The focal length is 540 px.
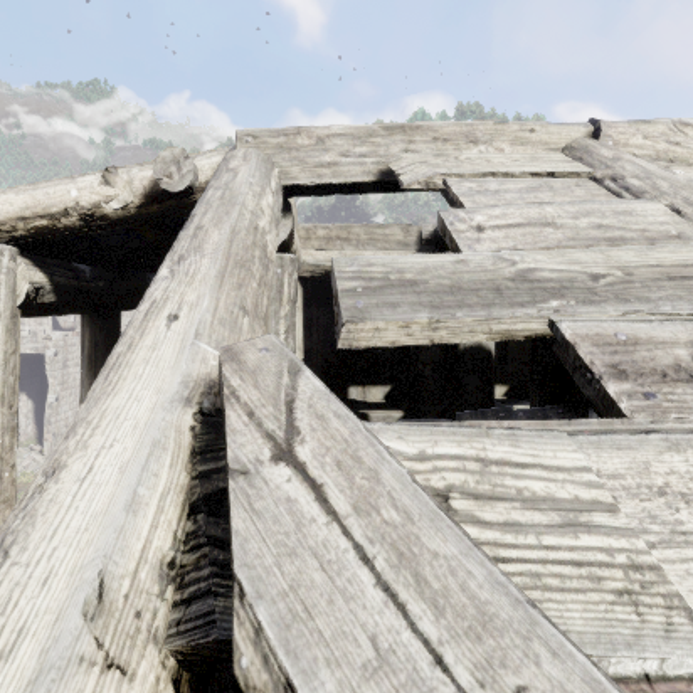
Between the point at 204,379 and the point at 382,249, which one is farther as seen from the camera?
the point at 382,249

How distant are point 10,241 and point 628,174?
444 centimetres

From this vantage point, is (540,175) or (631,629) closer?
(631,629)

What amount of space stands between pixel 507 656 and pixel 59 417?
3344 cm

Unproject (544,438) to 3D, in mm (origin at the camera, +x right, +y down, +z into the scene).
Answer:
(509, 236, 1428)

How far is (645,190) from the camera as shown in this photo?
3092 millimetres

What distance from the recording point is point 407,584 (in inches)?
34.0

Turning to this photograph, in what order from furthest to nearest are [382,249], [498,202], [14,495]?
[382,249]
[14,495]
[498,202]

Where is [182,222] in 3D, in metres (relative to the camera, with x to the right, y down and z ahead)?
(-1.96, -1.48, 6.29)

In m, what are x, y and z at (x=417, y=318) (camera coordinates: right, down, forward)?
(0.26, -0.11, 2.02)

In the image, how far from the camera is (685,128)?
400 centimetres

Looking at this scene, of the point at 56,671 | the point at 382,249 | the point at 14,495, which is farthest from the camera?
the point at 382,249

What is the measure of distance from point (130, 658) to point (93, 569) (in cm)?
16

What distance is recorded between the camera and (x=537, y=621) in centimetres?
87

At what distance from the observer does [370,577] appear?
853 mm

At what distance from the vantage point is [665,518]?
122 centimetres

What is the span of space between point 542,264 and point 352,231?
6379 mm

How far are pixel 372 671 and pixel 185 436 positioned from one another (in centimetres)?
77

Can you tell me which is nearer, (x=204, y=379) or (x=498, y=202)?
(x=204, y=379)

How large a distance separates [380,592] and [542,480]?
0.62 meters

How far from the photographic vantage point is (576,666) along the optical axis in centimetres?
82

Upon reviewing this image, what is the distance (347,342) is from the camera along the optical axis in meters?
2.03

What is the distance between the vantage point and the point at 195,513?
1151 millimetres
